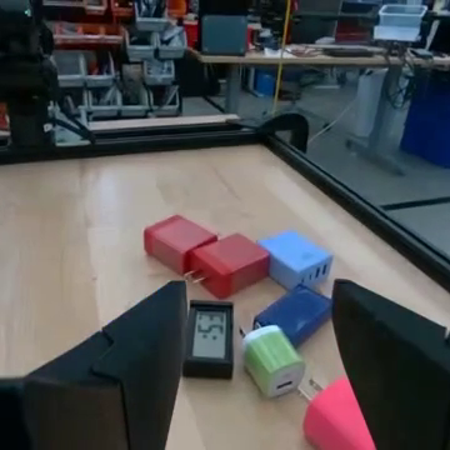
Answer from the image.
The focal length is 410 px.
[INFO] the green charger near (274, 363)–the red block near (230, 261) distance: 0.110 metres.
[INFO] the green charger real width: 0.033 metres.
[INFO] farther one between the green charger and the red block near (230, 261): The red block.
[INFO] required jaw opening for the red block near (230, 261): 0.059 metres.
